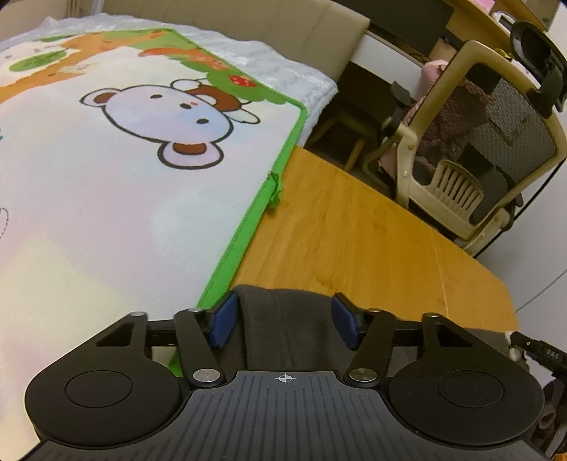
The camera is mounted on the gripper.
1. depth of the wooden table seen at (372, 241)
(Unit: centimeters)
28.0 cm
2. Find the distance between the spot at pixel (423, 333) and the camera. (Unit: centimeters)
7.8 cm
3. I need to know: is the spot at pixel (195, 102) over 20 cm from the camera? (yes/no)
yes
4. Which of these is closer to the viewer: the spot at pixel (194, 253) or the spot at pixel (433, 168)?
the spot at pixel (194, 253)
